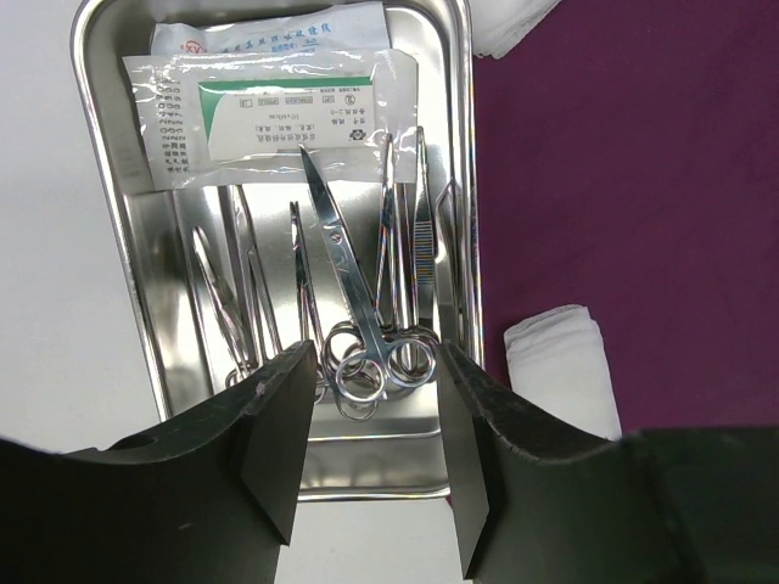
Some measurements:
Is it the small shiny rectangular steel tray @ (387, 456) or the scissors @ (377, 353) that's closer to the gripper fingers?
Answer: The scissors.
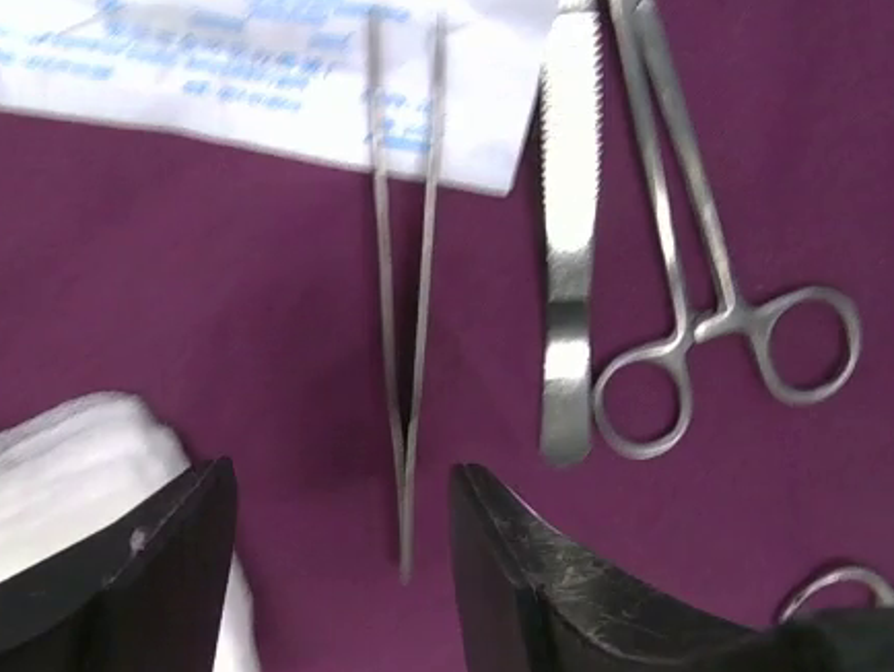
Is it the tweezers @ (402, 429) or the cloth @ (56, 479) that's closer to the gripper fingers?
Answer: The tweezers.
